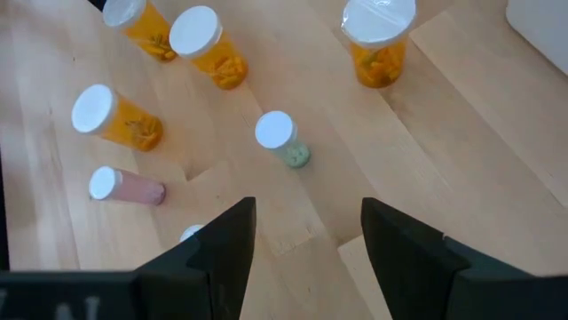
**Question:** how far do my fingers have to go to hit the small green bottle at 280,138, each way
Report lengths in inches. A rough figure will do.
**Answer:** 0 inches left, 0 inches up, 3 inches forward

